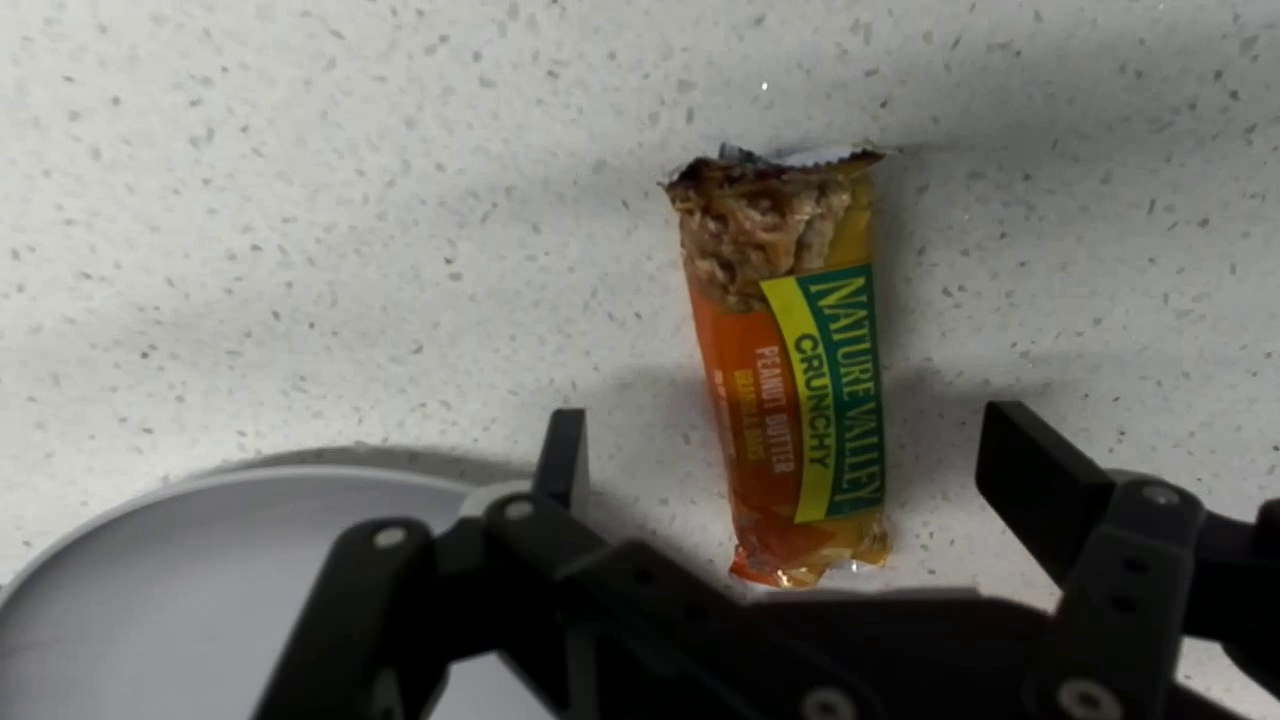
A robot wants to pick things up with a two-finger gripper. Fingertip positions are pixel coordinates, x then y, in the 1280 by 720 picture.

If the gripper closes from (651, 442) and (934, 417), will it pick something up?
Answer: Yes

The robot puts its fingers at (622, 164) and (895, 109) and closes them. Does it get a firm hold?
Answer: No

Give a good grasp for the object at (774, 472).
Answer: [[667, 396], [905, 357]]

